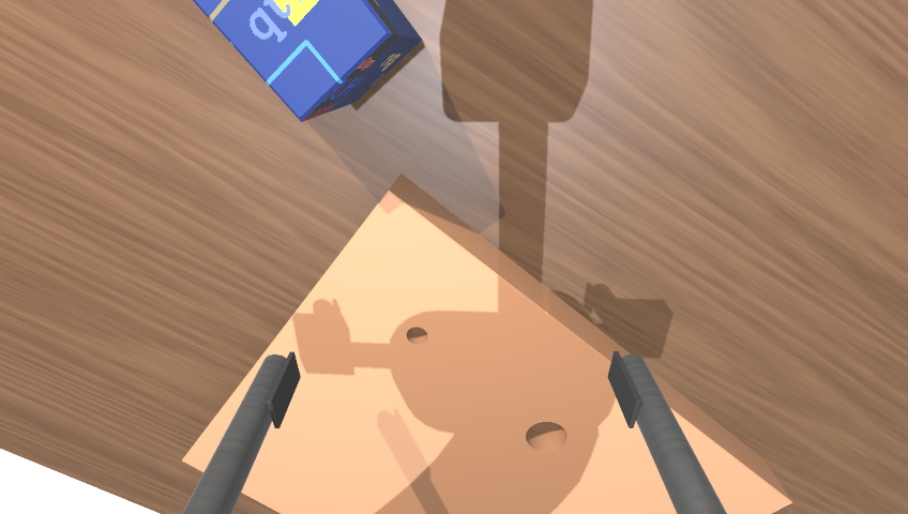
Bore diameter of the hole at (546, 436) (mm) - 16 millimeters
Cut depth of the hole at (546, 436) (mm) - 10 millimeters
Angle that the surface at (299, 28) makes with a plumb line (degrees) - 90 deg
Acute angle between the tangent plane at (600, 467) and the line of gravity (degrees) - 90 deg
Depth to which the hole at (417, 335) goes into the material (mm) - 7 millimeters
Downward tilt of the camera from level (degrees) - 64 deg
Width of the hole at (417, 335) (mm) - 8 millimeters
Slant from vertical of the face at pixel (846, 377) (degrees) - 90 deg
